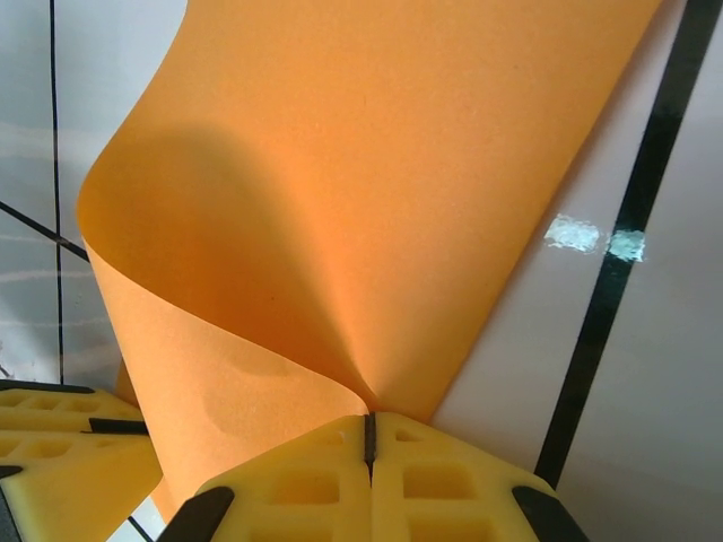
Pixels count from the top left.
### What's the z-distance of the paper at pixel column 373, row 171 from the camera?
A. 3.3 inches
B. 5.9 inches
A

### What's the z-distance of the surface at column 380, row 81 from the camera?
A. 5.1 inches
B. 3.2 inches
B

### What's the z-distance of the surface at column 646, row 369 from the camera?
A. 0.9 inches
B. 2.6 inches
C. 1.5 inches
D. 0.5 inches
B

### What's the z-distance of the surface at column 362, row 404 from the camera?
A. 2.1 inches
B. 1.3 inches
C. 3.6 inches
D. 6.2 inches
C

